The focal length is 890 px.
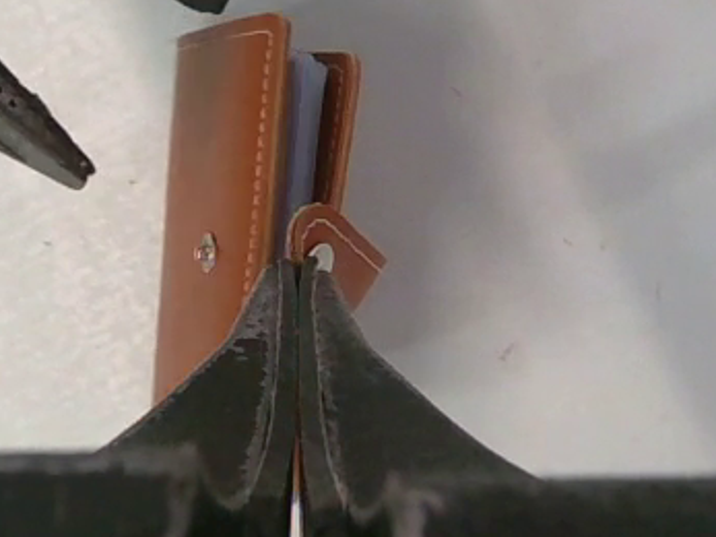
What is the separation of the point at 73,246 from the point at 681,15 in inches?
7.11

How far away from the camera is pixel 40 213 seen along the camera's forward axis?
262mm

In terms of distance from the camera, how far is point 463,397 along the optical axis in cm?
24.9

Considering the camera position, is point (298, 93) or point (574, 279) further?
point (574, 279)

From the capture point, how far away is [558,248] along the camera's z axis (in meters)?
0.239

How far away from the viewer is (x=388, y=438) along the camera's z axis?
81mm

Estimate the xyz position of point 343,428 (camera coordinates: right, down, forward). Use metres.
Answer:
(-0.001, 0.015, 0.084)

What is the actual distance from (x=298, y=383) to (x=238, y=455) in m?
0.021

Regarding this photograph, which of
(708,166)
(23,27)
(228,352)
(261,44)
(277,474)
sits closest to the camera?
(277,474)

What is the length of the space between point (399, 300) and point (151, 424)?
165mm

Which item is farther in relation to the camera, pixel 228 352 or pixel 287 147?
pixel 287 147

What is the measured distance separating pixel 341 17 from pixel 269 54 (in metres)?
0.070

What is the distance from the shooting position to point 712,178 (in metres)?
0.230

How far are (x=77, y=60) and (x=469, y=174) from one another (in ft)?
0.389

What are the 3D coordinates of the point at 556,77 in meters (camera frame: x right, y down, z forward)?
(0.052, -0.050, 0.233)

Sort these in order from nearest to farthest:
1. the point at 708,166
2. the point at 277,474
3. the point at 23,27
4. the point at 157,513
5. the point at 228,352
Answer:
the point at 157,513 < the point at 277,474 < the point at 228,352 < the point at 708,166 < the point at 23,27

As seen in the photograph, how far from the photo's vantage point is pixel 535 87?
0.234 metres

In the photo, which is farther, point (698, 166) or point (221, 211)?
point (698, 166)

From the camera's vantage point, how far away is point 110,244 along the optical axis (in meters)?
0.259

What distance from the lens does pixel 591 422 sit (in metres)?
0.244

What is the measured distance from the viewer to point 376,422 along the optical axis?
86 millimetres

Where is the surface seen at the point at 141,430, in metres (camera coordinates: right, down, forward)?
(-0.020, 0.015, 0.083)

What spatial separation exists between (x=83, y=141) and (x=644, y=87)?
157mm
